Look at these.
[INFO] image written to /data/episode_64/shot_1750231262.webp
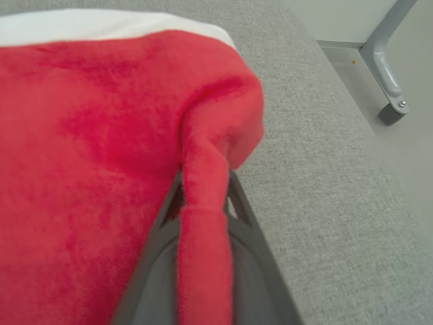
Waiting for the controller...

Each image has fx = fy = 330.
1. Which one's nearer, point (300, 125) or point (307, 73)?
point (300, 125)
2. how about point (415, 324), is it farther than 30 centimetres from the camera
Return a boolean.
false
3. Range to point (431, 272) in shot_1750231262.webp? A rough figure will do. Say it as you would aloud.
eighteen centimetres
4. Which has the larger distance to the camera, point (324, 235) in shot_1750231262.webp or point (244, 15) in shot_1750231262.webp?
point (244, 15) in shot_1750231262.webp
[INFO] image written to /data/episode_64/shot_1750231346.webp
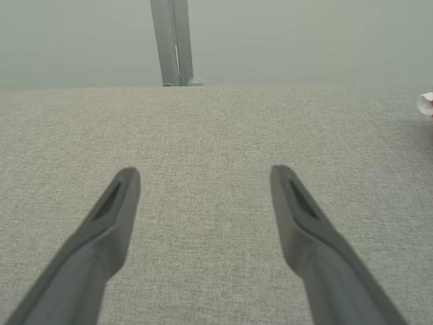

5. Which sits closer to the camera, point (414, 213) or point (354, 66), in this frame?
point (414, 213)
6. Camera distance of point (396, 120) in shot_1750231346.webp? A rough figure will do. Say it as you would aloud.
thirty-four centimetres
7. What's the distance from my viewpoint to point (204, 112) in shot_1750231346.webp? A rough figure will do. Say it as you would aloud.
thirty-six centimetres
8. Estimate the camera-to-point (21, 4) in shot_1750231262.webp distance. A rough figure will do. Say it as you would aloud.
twenty centimetres
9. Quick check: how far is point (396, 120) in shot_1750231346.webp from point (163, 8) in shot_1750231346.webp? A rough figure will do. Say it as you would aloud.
fifty centimetres
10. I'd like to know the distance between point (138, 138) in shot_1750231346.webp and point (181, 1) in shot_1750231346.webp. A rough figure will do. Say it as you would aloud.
forty-five centimetres
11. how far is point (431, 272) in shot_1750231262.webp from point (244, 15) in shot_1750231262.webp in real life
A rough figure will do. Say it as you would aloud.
twenty-two centimetres
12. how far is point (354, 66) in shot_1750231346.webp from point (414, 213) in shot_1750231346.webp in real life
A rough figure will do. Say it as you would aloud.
fifty-five centimetres
